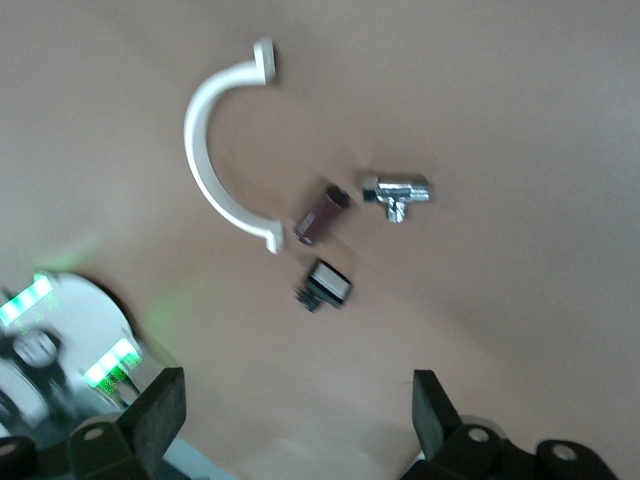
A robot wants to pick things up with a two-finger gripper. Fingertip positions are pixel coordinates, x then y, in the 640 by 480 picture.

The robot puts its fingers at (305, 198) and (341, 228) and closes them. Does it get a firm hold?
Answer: Yes

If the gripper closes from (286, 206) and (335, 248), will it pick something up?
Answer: Yes

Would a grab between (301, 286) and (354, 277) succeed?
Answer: No

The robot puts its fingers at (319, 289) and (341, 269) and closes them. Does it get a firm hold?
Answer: Yes

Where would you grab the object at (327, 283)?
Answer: [[299, 253], [359, 305]]

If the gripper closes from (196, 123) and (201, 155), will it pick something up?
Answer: No

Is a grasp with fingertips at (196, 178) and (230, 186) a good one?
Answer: Yes

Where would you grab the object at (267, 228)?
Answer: [[177, 152], [226, 160]]

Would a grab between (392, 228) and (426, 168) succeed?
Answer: Yes

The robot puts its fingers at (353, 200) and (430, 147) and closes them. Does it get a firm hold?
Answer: No

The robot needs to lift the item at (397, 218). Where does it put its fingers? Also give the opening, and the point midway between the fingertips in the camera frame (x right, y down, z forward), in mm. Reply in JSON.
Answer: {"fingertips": [[394, 225], [397, 168]], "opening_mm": 57, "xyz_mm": [68, -43, 359]}

